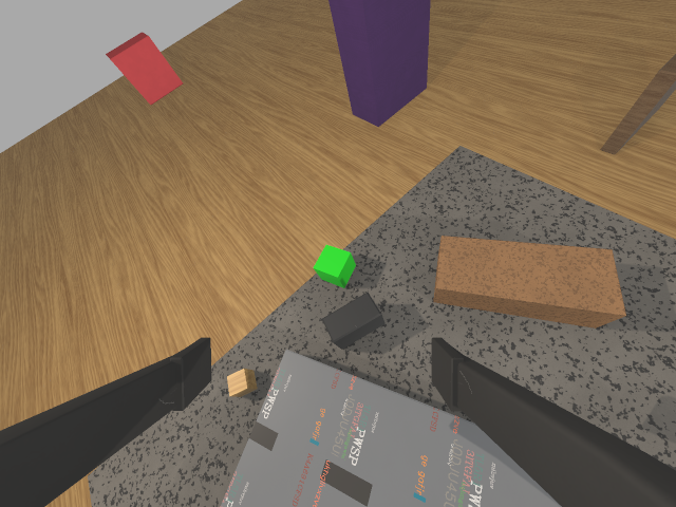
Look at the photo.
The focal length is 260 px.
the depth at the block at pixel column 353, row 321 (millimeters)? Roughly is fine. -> 218 mm
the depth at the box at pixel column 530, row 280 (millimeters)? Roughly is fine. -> 197 mm
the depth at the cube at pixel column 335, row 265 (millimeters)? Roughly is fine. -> 254 mm
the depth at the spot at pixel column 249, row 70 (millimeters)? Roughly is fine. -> 2362 mm
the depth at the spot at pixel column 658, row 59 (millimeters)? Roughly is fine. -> 1293 mm
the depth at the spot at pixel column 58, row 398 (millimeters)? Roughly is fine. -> 1200 mm
